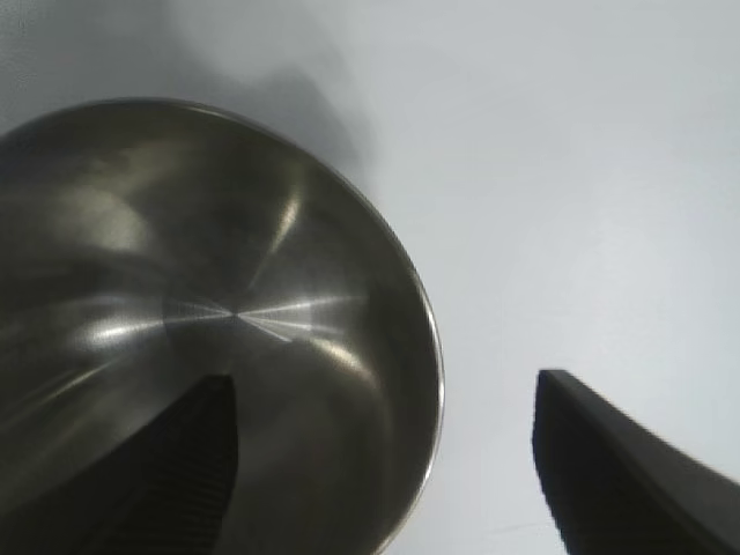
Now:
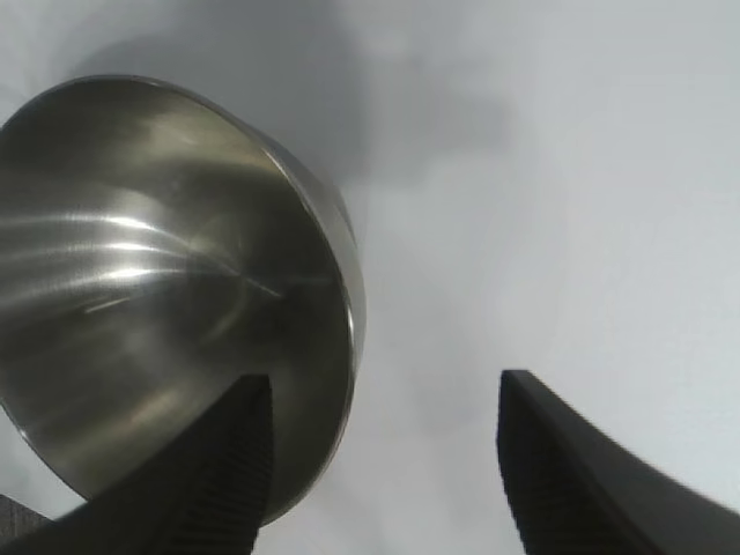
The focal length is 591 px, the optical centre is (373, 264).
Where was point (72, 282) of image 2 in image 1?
out of view
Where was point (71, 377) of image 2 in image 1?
out of view
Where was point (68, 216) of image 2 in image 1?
out of view
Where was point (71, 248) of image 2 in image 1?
out of view
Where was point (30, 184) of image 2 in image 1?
out of view
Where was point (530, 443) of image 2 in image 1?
on the gripper
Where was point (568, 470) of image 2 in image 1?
on the gripper
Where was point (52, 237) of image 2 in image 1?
out of view
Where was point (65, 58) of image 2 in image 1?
out of view
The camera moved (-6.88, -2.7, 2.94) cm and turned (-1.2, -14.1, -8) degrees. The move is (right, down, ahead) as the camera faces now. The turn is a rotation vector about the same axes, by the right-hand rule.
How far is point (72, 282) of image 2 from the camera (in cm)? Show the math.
Match in image 1: out of view, so can't triangulate
Estimated depth ~ 27.6 cm
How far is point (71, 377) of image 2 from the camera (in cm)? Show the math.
Match in image 1: out of view, so can't triangulate
Estimated depth ~ 26.7 cm
